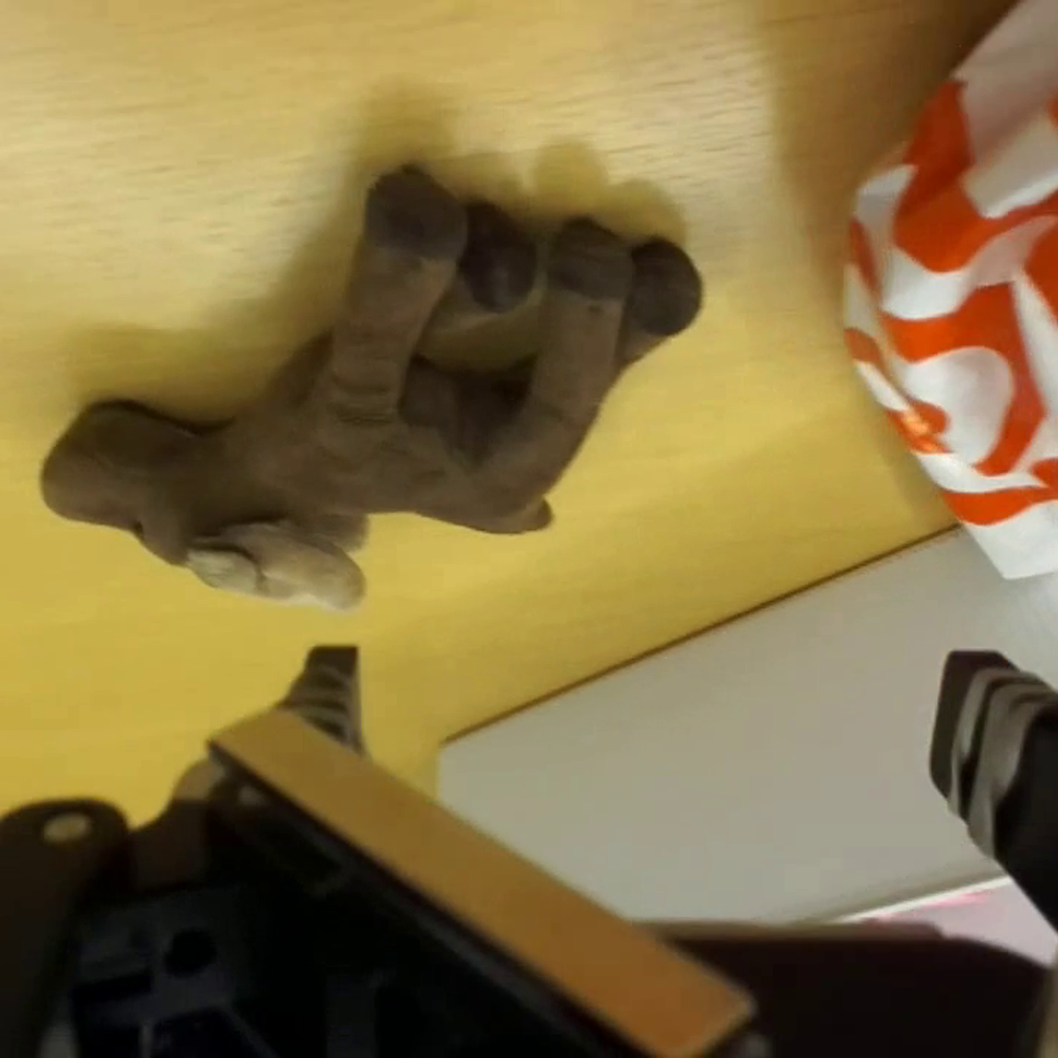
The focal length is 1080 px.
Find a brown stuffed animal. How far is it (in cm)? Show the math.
Location: (328, 457)
Edges: (185, 569), (615, 232)
Span in pixels = √((615 − 185)² + (569 − 232)²) = 546 px
Actual span ≈ 19.0 cm
Depth = focal length × actual span / span in pixels = 1080 × 19.0 / 546 = 37.6 cm
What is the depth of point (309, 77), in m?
0.309
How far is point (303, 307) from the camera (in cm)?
37.7
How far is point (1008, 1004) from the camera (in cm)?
8.5
